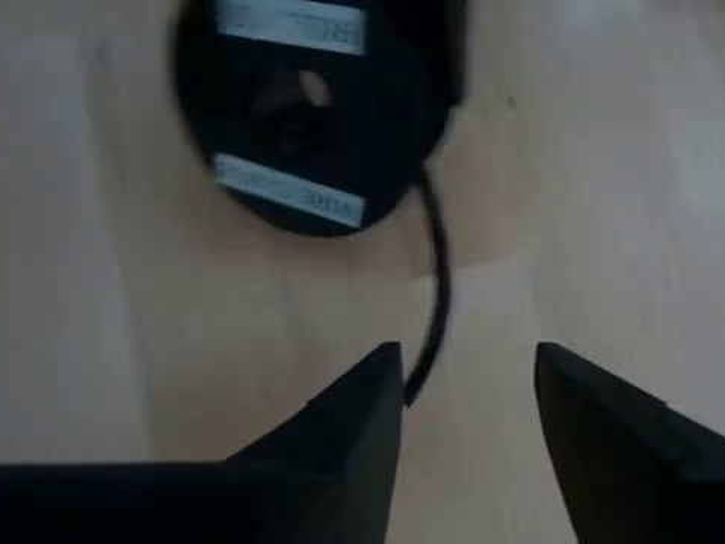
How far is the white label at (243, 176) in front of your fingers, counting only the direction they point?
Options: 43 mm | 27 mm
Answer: 43 mm
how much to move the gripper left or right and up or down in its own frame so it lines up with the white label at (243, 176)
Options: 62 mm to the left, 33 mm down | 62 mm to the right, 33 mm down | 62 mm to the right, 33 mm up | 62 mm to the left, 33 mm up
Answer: 62 mm to the left, 33 mm up
